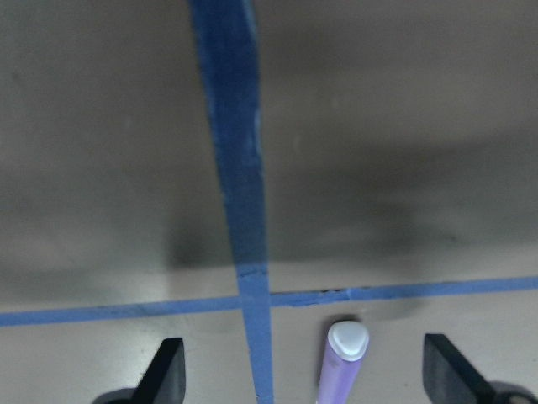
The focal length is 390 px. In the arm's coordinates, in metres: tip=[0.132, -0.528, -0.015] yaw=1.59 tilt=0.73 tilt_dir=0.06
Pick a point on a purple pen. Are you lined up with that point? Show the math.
Purple pen: at (348, 338)
Where the gripper would land if lowered vertically: (301, 339)
Offset right in the picture ≈ 0.015 m
Offset up in the picture ≈ 0.019 m
Picture right, in the arm's axes = (cos(yaw), sin(yaw)) = (cos(1.59), sin(1.59)) = (-0.019, 1.000)
Picture up, in the arm's axes = (-sin(yaw), cos(yaw)) = (-1.000, -0.019)
Move = offset right · picture right + offset up · picture up = 0.015 · (-0.019, 1.000) + 0.019 · (-1.000, -0.019) = (-0.019, 0.015) m
Goal = tip + move = (0.132, -0.528) + (-0.019, 0.015) = (0.113, -0.513) m
Distance to move = √((-0.019)² + 0.015²) = 0.024 m
Lined up (within 0.02 m)? 0.024 ≥ 0.02, so no
